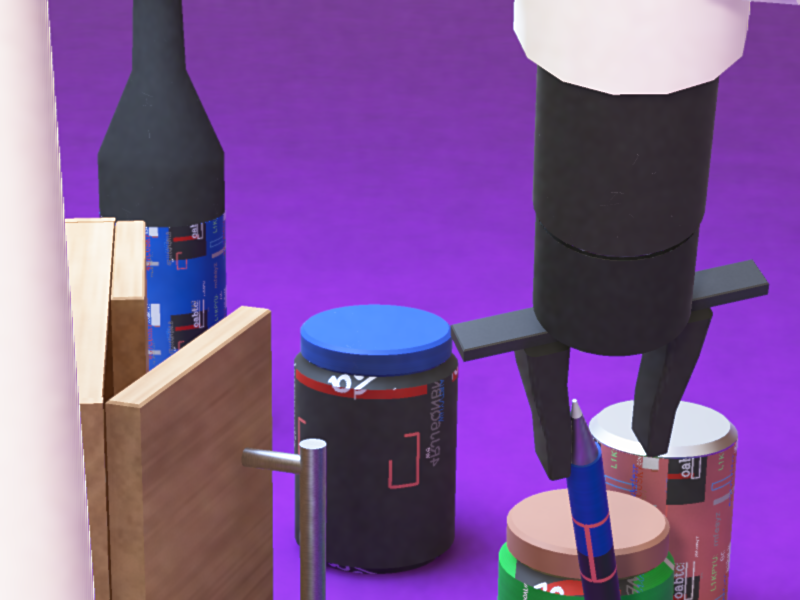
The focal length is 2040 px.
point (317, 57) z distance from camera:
2517 millimetres
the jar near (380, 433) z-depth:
1070 millimetres
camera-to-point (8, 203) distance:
326 millimetres
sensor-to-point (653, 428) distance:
754 millimetres
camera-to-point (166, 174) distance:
1193 millimetres
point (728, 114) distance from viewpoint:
2228 millimetres
